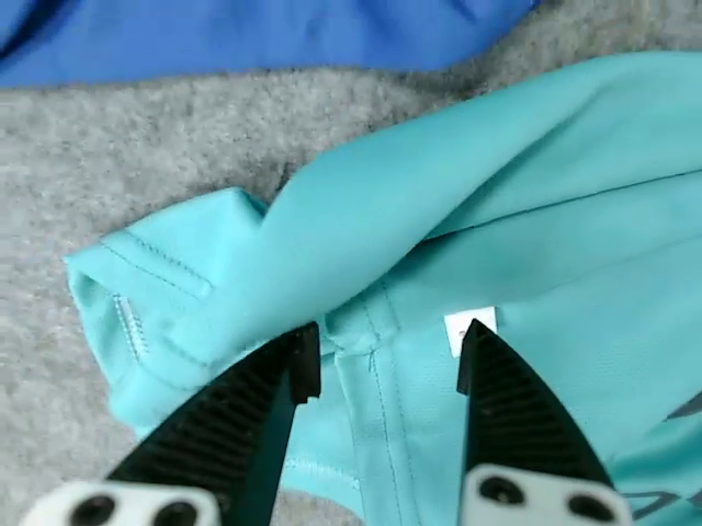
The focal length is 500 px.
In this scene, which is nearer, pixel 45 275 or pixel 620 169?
pixel 620 169

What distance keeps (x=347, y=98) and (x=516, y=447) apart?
10.5cm

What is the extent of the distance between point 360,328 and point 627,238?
0.264 feet

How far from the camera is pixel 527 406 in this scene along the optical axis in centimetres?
9.7

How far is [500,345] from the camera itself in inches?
4.69

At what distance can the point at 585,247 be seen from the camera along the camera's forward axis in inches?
5.65

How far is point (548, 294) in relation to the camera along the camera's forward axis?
0.148m

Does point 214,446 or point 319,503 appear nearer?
point 214,446

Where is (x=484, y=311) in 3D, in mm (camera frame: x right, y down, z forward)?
(44, 16, 149)

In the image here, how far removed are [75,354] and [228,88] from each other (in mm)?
111

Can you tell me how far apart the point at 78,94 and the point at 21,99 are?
1.8 centimetres

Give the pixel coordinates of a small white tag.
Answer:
[455, 328]

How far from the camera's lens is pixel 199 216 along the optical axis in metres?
0.141

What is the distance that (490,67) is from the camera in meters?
0.144

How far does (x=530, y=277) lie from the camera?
147 millimetres

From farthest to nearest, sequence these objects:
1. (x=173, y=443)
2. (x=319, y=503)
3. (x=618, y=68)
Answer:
(x=319, y=503), (x=618, y=68), (x=173, y=443)

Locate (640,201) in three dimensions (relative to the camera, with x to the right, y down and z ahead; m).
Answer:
(0.084, -0.016, 0.139)

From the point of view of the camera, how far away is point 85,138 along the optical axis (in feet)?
0.503
